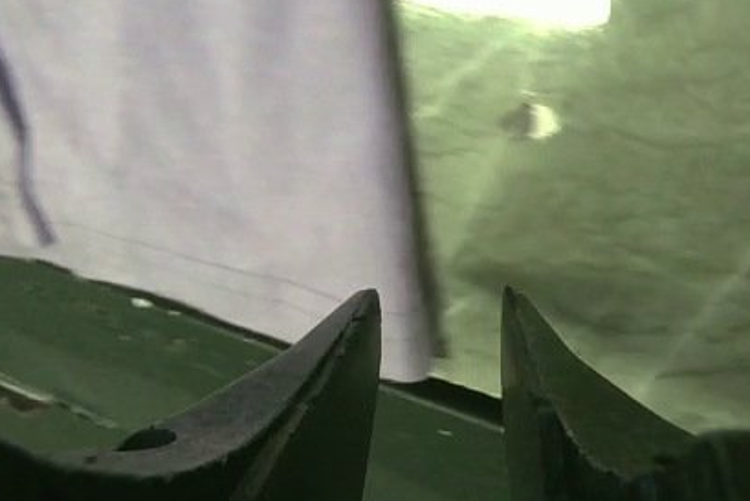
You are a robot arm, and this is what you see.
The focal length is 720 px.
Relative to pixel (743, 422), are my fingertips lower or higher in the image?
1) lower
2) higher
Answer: 2) higher
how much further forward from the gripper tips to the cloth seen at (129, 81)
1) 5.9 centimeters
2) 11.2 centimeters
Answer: 1) 5.9 centimeters
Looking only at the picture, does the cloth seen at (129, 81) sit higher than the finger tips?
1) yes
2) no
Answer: 1) yes
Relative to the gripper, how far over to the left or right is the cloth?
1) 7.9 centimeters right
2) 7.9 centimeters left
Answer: 2) 7.9 centimeters left
